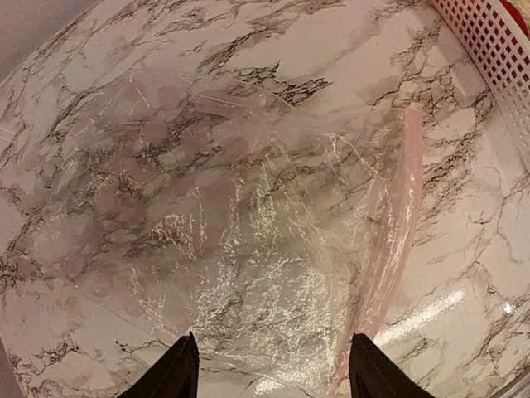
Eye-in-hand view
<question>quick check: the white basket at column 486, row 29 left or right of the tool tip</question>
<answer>The white basket at column 486, row 29? right.</answer>
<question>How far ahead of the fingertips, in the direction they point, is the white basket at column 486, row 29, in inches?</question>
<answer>Roughly 7.0 inches.</answer>
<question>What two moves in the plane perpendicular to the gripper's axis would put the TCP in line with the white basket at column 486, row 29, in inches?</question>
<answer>Move 8.5 inches to the right and 6.7 inches up.</answer>
